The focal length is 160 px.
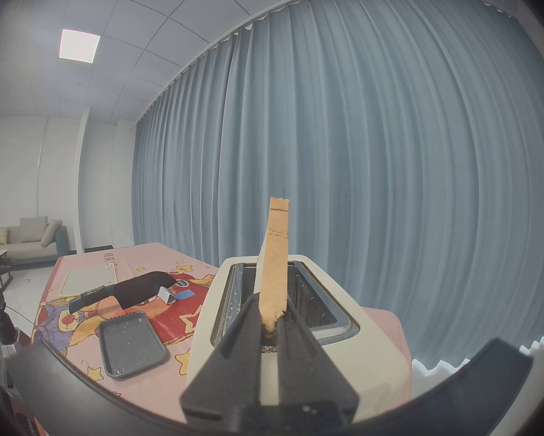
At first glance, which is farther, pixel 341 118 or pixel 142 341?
pixel 341 118

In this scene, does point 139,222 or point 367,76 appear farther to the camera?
point 139,222

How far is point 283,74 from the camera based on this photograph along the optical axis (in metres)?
0.898

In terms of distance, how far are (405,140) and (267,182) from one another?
810 millimetres

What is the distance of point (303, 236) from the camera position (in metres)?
0.930

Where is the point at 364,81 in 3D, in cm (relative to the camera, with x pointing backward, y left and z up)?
(-65.7, -51.4, 74.6)

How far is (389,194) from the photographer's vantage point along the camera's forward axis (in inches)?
27.56

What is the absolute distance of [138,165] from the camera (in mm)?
2466

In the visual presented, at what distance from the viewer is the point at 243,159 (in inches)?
43.17

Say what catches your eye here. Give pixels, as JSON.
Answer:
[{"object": "cream toaster", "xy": [359, 361]}]

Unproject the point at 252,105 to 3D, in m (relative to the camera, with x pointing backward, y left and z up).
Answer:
(-1.055, 0.147, 0.825)

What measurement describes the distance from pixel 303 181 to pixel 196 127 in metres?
1.253

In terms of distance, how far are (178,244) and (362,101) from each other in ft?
6.898

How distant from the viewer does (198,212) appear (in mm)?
1448

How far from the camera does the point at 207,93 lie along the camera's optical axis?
1.291 metres

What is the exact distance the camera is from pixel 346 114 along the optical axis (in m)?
0.783

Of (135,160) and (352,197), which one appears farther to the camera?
(135,160)

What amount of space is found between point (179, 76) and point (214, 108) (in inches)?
52.97
